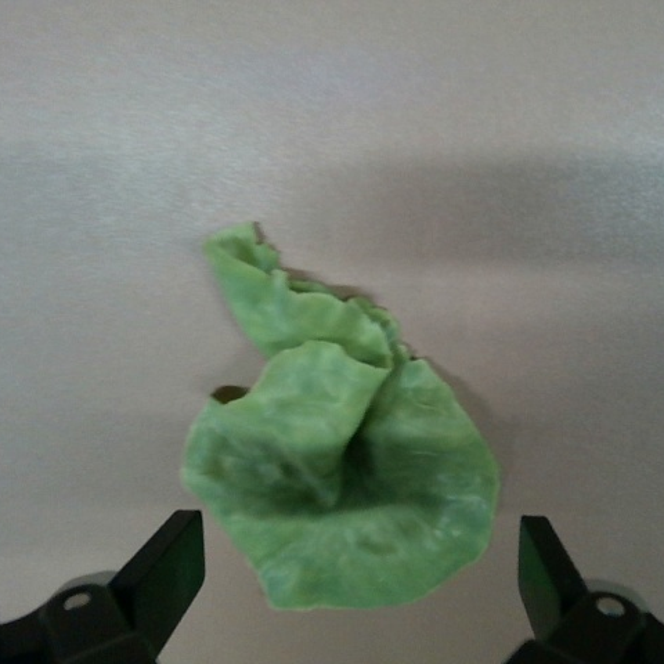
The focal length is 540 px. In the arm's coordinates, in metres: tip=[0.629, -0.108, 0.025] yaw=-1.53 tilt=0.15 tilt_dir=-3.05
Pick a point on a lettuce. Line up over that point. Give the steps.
Lettuce: at (350, 476)
Spot straight below the gripper: (366, 496)
Gap right in the image ≈ -0.005 m
Gap up in the image ≈ 0.007 m
Image right, in the arm's axes = (cos(yaw), sin(yaw)) = (cos(-1.53), sin(-1.53)) = (0.041, -0.999)
Image up, in the arm's axes = (-sin(yaw), cos(yaw)) = (0.999, 0.041)
Move = gap right * image right + gap up * image up = -0.005 * (0.041, -0.999) + 0.007 * (0.999, 0.041) = (0.007, 0.005) m
Target = tip + move = (0.629, -0.108) + (0.007, 0.005) = (0.636, -0.103) m
Distance to move = sqrt(0.007^2 + 0.005^2) = 0.009 m
Already lined up (within 0.02 m)? 0.009 < 0.02, so yes
